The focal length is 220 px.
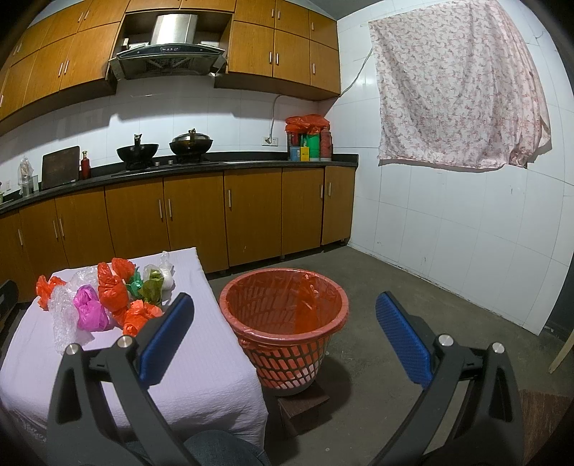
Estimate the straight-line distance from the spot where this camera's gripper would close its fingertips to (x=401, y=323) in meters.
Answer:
0.068

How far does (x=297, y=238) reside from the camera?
5.595 ft

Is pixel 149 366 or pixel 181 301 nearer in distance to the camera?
pixel 149 366

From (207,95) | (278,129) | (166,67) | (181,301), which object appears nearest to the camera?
(181,301)

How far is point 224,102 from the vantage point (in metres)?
1.610

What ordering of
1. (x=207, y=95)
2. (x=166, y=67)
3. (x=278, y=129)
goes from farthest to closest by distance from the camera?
(x=278, y=129)
(x=207, y=95)
(x=166, y=67)

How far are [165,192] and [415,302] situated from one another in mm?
1632

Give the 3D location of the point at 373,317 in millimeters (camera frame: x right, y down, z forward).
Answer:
(471, 445, 1062)

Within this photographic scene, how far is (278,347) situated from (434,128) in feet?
5.091

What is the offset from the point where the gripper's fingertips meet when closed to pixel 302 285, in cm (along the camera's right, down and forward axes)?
(4.3, 10.1, 44.9)

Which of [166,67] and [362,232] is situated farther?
[362,232]

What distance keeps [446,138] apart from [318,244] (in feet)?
4.290

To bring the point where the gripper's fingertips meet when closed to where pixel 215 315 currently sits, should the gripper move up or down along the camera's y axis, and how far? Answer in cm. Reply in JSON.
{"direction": "down", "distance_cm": 11.3}

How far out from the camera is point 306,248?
1.779 metres

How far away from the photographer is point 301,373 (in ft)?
1.319

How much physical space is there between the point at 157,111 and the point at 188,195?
89.1 cm

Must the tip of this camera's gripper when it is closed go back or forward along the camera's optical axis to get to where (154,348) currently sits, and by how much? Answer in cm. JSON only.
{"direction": "back", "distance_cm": 6.1}

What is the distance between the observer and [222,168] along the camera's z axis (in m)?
1.253

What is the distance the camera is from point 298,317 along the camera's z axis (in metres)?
0.594

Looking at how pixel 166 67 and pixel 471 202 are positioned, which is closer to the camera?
pixel 471 202

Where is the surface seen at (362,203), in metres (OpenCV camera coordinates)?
(0.657, -0.271, 1.817)

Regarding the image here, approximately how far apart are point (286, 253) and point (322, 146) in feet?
3.478

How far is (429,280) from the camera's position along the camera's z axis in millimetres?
1346

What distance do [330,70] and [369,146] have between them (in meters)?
0.853

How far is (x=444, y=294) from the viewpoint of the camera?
3.864 feet

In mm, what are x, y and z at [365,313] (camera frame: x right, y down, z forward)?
(434, 431, 1099)

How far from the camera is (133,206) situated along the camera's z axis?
1039 millimetres
